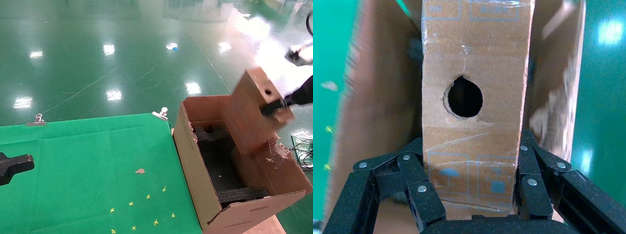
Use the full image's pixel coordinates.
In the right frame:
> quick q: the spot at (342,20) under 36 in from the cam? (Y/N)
Y.
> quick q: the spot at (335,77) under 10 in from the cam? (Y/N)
N.
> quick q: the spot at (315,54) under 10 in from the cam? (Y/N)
N.
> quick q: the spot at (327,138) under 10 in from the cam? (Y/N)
N.
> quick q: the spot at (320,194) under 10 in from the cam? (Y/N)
N.
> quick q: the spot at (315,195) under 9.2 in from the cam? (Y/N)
N.
